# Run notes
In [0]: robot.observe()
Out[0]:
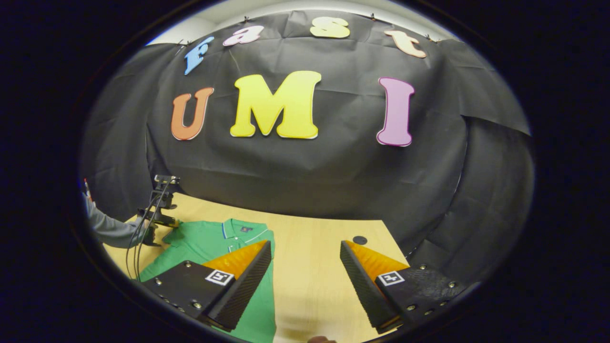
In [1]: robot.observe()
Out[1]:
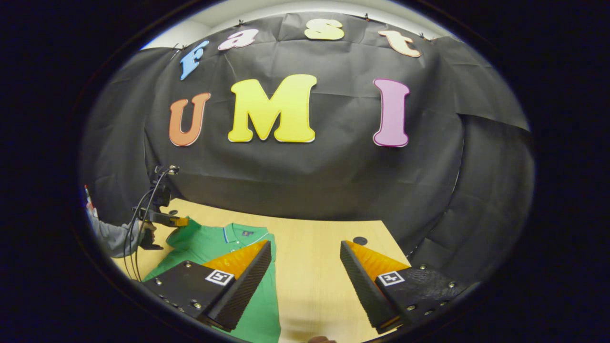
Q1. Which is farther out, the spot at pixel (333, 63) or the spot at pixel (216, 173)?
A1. spot at pixel (216, 173)

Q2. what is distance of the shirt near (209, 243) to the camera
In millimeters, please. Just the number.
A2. 398

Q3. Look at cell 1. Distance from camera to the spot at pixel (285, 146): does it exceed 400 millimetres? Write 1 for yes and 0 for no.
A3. 1

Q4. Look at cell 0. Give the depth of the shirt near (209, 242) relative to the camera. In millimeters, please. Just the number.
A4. 382

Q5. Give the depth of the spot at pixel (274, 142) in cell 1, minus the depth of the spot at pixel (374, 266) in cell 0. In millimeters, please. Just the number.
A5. 459

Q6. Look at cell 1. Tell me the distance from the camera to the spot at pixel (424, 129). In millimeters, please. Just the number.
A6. 465

